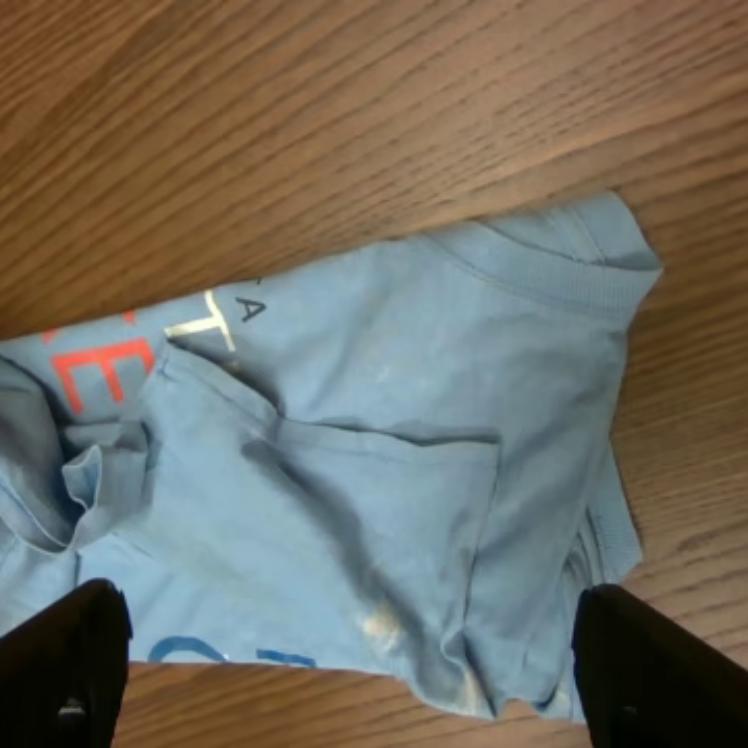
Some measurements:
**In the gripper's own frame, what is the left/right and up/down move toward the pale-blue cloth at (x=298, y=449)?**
The gripper should go 24 mm left and 85 mm down.

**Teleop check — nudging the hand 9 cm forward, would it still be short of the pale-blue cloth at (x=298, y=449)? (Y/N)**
Y

